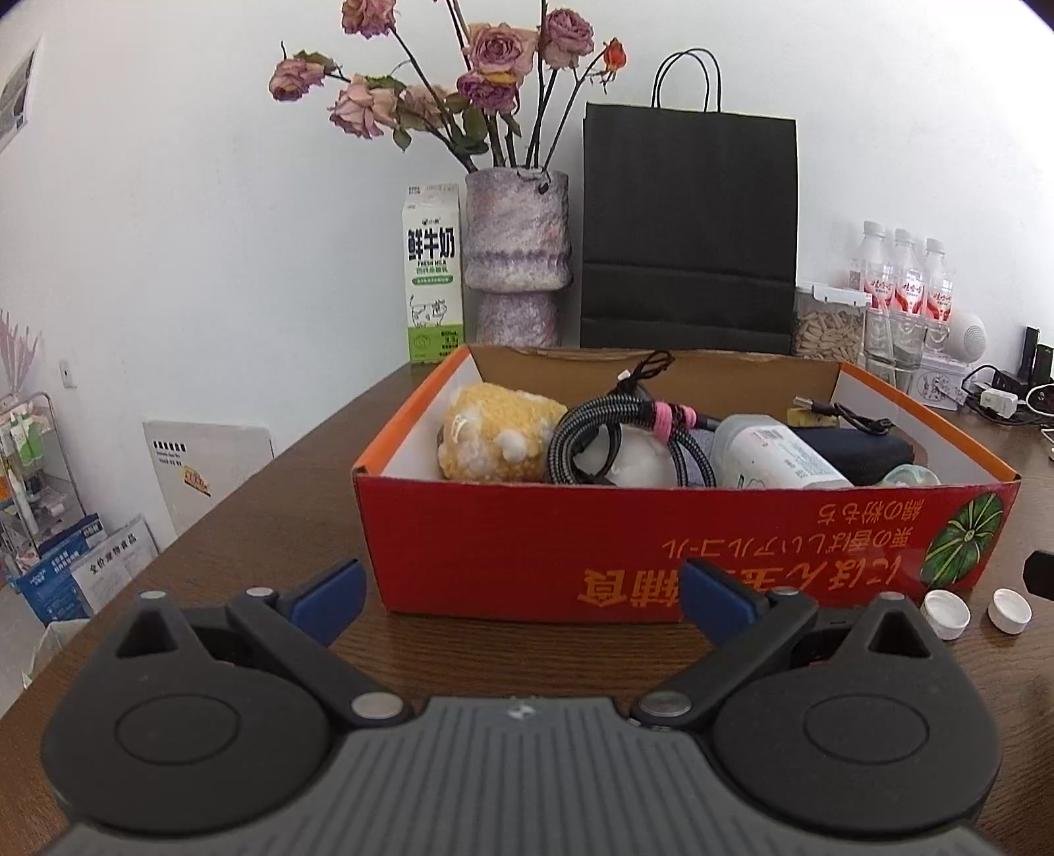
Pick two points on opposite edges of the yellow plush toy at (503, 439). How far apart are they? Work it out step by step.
True span ~ 5.2 cm
Endpoints: (443, 425), (546, 450)
Span in pixels = sqrt((546 - 443)**2 + (450 - 425)**2) = 106 px
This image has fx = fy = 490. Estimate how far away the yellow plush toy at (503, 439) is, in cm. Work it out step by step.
Depth = focal length * true span / span in pixels = 490 * 5.2 / 106 = 24.0 cm
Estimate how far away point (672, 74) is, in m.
0.504
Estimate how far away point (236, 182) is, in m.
0.672
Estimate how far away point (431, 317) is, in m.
0.613
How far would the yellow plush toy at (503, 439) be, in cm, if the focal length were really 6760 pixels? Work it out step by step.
Depth = focal length * true span / span in pixels = 6760 * 5.2 / 106 = 331.6 cm
